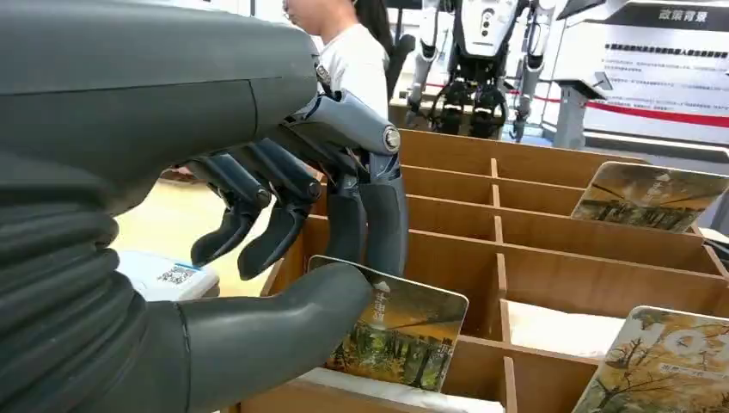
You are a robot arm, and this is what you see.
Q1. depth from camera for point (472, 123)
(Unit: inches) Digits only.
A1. 75

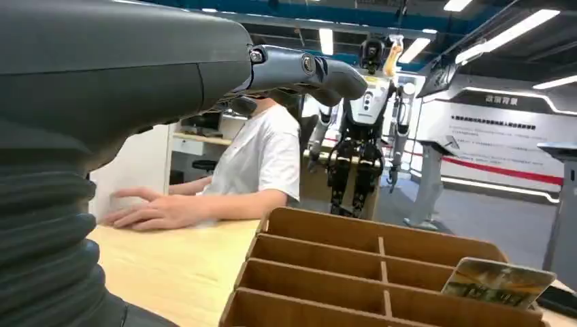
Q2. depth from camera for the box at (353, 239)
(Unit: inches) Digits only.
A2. 9

